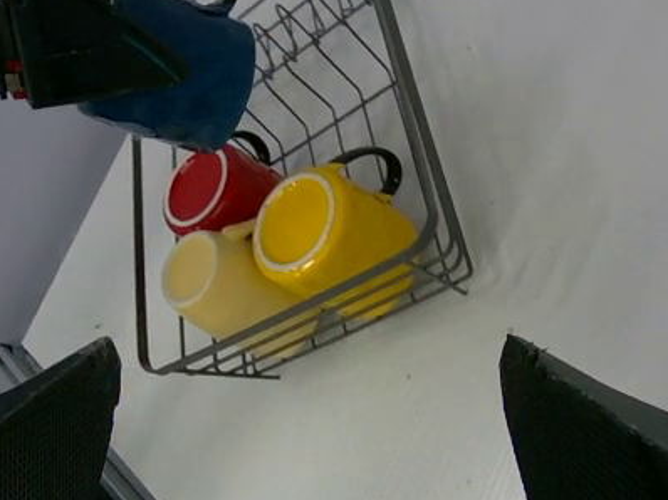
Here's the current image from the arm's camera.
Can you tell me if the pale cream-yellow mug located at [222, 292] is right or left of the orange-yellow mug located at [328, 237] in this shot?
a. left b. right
a.

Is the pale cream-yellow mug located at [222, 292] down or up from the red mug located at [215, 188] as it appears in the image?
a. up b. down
b.

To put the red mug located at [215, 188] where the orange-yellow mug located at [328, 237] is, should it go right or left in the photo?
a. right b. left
a.

